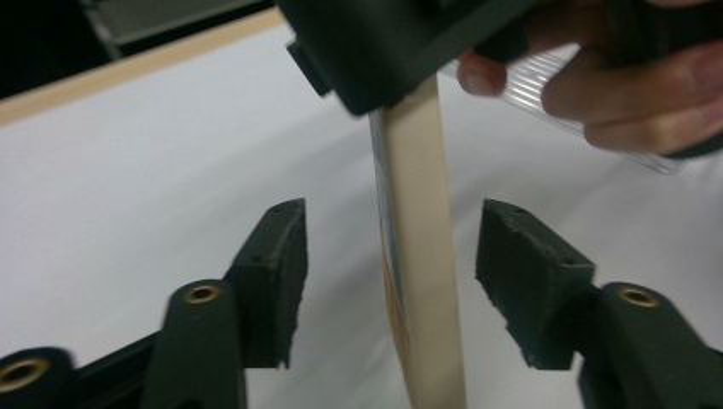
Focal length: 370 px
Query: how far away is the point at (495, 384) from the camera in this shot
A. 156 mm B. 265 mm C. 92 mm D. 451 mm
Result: A.
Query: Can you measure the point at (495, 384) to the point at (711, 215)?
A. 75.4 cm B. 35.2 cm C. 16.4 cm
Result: C.
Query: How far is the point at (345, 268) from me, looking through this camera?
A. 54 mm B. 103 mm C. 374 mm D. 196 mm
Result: D.
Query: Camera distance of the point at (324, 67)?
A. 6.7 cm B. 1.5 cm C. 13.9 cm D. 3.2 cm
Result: A.
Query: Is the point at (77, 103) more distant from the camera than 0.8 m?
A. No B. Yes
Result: A.
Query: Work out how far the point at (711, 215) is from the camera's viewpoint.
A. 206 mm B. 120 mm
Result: A.
